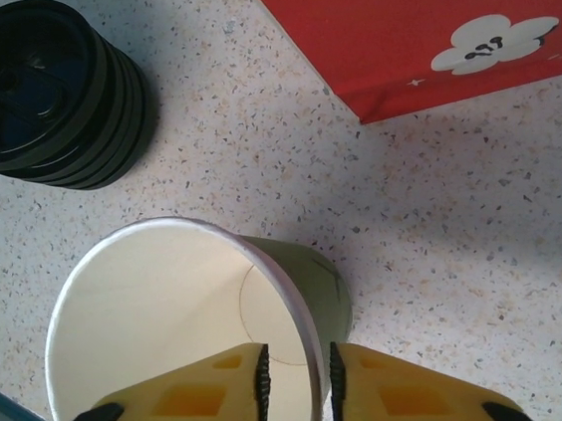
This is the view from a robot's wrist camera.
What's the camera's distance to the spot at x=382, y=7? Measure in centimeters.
~9.9 centimeters

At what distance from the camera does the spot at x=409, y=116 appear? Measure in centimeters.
~18.9 centimeters

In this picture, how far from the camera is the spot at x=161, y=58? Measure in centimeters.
~24.6 centimeters

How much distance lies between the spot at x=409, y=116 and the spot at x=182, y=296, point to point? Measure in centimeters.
~13.5 centimeters

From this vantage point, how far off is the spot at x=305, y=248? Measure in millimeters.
~199 millimeters

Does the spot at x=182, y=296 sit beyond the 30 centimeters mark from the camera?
no

